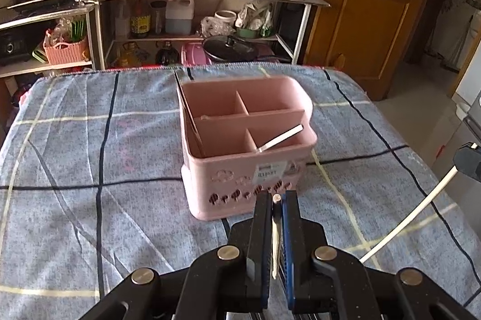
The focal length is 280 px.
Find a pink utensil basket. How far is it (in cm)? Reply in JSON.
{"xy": [220, 105], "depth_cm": 33.4}
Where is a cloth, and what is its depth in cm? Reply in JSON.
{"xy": [91, 142], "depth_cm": 36.7}
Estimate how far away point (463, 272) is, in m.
0.31
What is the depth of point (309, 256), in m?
0.08
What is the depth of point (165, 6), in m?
1.33
